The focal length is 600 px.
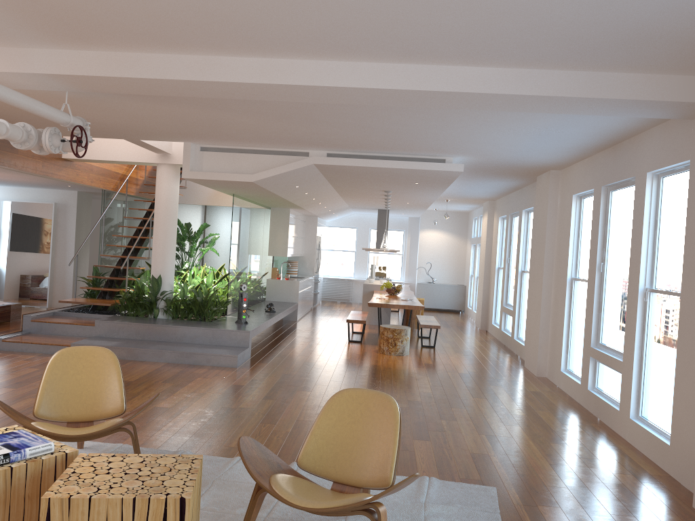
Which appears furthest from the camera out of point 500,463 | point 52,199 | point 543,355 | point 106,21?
point 52,199

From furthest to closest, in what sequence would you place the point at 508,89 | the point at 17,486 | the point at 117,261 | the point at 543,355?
the point at 117,261 → the point at 543,355 → the point at 508,89 → the point at 17,486

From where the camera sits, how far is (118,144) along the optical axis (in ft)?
28.2

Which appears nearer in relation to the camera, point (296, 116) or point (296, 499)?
point (296, 499)

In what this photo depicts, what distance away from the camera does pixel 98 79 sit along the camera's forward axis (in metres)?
4.30

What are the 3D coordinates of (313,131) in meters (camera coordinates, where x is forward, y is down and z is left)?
(6.21, -1.33, 0.35)

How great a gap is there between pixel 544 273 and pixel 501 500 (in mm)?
4595

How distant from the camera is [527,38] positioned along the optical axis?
347 centimetres

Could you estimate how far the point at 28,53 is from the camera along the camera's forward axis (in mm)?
4246

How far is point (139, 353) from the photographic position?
7365mm

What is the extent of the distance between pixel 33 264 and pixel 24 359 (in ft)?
18.2

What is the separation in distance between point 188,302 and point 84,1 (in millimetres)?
6293

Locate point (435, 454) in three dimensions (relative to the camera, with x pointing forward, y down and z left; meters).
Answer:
(4.57, 1.48, -0.67)

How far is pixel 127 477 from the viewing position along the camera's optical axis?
2502 mm

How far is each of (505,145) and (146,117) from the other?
12.1 ft

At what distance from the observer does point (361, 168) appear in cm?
745

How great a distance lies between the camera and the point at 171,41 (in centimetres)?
391

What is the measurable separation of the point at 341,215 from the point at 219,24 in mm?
12707

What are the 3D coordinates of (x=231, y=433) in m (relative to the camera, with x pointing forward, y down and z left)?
(4.78, 1.38, 0.92)

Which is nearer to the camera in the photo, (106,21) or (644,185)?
(106,21)

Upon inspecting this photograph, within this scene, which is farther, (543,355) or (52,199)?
(52,199)

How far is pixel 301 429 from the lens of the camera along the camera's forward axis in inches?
197

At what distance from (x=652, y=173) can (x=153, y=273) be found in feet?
21.3
